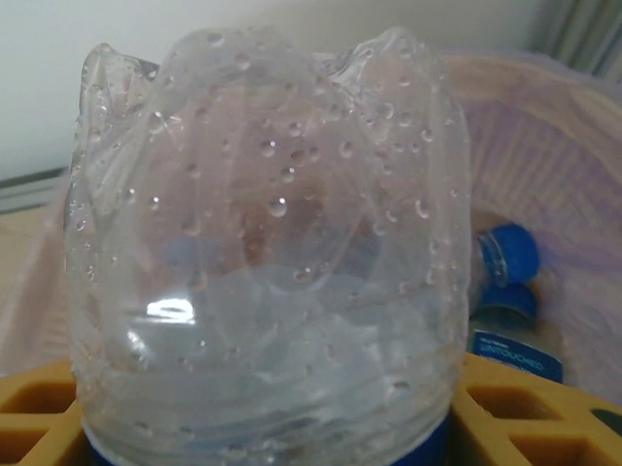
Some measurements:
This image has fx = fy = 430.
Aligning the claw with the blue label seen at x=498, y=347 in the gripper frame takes 107 mm to the right and 82 mm down.
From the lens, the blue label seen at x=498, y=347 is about 205 mm away.
